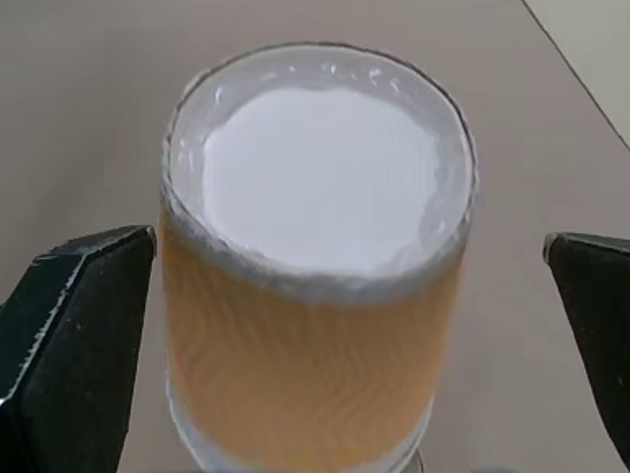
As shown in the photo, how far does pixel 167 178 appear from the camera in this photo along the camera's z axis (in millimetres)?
95

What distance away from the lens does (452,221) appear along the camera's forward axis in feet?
0.323

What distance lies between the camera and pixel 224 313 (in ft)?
0.322

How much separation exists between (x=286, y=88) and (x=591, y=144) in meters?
0.284

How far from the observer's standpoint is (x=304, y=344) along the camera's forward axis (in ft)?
0.319

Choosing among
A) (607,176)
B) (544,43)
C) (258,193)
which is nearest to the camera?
(258,193)

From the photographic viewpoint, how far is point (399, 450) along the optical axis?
0.370 feet

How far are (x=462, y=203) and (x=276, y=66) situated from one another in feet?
0.135

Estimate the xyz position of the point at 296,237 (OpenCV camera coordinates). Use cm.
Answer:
(-0.2, 0.0, 8.7)

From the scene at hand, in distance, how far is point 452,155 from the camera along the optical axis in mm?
105

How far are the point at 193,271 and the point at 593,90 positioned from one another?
1.137 ft

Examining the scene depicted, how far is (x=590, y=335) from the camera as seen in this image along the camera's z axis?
9.0 cm

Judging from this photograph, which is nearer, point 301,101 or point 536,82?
point 301,101

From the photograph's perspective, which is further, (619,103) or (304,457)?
(619,103)

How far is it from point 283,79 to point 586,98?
309 mm

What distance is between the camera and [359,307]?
0.313ft

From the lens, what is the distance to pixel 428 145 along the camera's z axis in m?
0.107

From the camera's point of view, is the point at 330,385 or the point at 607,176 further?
the point at 607,176

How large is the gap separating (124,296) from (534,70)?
1.151 ft

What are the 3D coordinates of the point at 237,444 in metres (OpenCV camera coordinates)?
(-0.012, 0.034, 0.106)

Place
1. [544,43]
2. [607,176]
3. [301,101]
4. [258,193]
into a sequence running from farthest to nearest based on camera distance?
[544,43] > [607,176] > [301,101] > [258,193]

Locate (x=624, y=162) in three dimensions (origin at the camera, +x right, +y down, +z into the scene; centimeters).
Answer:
(16.5, -4.0, 34.1)
